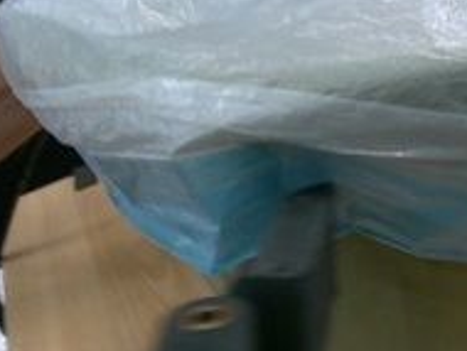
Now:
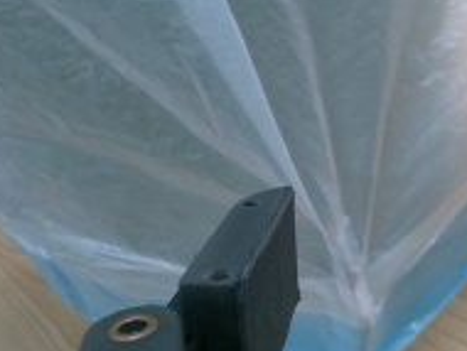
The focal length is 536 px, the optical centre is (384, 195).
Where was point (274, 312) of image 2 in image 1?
on the gripper
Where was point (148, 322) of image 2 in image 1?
on the gripper
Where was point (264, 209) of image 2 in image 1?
on the gripper
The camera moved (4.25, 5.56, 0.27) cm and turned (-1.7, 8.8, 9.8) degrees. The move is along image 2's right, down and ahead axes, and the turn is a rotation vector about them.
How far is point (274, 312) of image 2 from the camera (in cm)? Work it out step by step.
In image 1: it moves with the camera, so can't triangulate
Estimated depth ≈ 8.6 cm
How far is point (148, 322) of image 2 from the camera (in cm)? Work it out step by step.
In image 1: it moves with the camera, so can't triangulate
Estimated depth ≈ 6.7 cm
